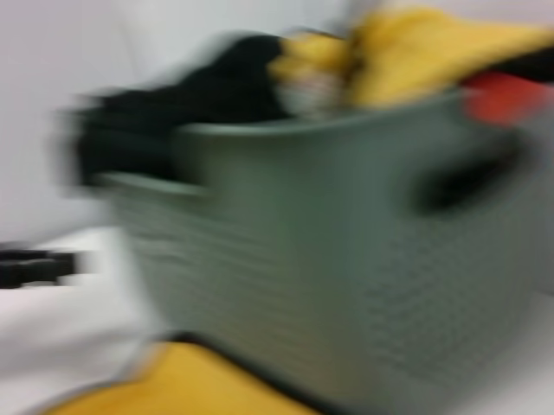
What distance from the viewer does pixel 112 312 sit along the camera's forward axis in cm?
59.5

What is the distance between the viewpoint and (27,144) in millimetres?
789

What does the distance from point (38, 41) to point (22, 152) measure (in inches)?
6.42

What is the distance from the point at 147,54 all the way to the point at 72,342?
49.4 cm

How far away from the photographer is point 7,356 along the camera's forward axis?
20.93 inches

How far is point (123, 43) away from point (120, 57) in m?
0.02

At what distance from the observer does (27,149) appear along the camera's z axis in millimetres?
790

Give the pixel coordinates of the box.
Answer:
[346, 251]

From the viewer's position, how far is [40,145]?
801 millimetres

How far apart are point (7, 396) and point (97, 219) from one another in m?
0.44

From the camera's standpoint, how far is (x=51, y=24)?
2.531ft

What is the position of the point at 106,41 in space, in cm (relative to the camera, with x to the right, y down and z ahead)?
(-27.5, -26.0, 82.2)

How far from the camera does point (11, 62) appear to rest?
0.75 meters

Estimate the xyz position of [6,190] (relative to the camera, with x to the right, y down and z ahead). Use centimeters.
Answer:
(-40.8, -2.7, 78.2)

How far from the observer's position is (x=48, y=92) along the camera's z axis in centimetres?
79.2
